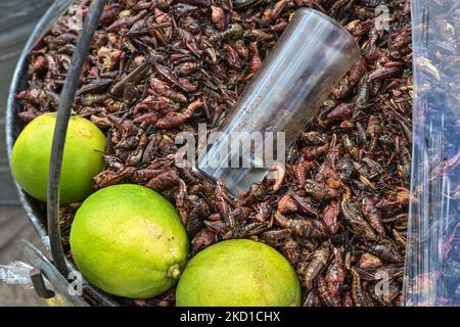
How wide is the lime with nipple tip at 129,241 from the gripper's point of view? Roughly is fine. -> About 2 in.
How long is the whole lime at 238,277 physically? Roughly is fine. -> 2 in, roughly.
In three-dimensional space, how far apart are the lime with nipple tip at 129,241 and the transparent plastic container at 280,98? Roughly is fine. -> 4 in or so.
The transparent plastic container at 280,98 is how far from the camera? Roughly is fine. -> Roughly 18 in from the viewpoint.
